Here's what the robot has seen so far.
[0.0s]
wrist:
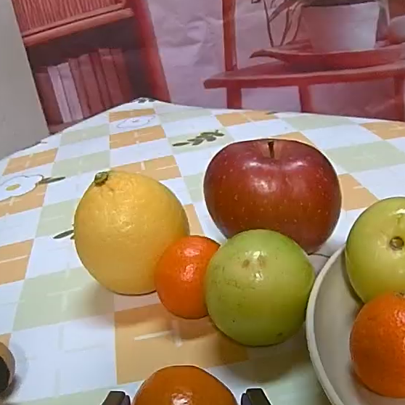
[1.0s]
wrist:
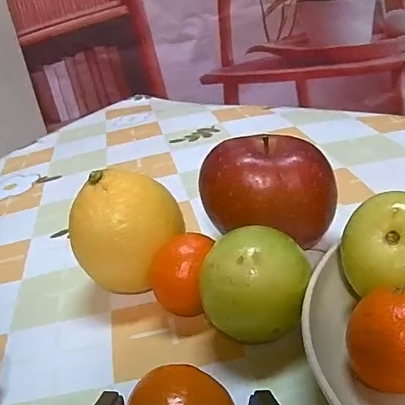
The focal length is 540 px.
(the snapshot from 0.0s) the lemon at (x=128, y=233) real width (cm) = 4.7
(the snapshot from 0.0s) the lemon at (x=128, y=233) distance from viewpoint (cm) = 24.0
